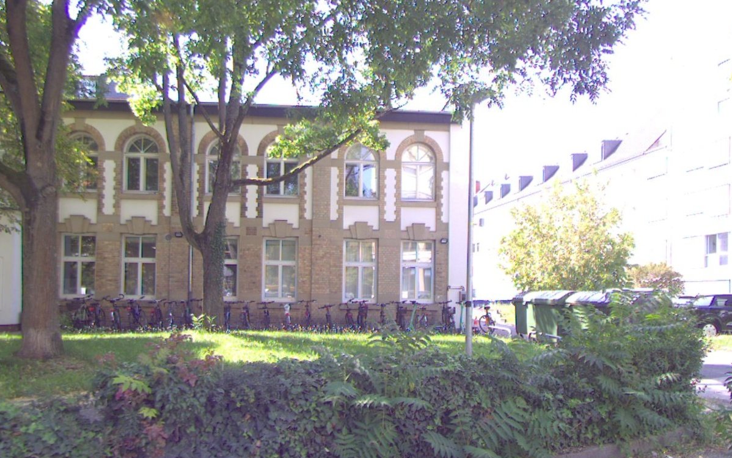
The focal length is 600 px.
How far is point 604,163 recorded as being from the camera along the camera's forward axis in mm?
54726

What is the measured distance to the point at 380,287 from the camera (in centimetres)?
2186

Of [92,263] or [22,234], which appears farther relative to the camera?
[92,263]

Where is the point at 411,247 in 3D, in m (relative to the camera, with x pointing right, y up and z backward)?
(1.72, -0.70, -22.80)

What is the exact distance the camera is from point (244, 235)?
70.4ft

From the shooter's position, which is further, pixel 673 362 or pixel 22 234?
pixel 22 234

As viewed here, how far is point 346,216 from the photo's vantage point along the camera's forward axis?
2198cm

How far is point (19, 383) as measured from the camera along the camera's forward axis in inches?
271

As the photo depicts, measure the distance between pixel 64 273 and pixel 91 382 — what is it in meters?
20.8

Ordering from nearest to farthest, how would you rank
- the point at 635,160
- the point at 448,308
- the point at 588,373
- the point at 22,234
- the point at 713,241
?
the point at 588,373
the point at 22,234
the point at 448,308
the point at 713,241
the point at 635,160

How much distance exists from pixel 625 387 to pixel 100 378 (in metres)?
5.95

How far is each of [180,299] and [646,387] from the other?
16.5 meters

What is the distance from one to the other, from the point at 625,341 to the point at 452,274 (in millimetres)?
16290

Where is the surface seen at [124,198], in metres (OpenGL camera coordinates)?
(-8.53, 1.03, -21.20)

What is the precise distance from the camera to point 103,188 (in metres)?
21.1

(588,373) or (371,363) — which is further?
(588,373)

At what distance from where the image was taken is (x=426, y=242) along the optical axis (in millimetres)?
22867

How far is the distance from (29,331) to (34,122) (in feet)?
9.27

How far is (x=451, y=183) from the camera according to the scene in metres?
22.3

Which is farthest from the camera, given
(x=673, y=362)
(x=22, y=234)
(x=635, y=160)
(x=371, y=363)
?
(x=635, y=160)

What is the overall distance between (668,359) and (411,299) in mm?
13676

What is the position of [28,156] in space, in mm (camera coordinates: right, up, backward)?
(-4747, 966, -8459)

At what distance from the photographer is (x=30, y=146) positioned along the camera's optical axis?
27.7 ft
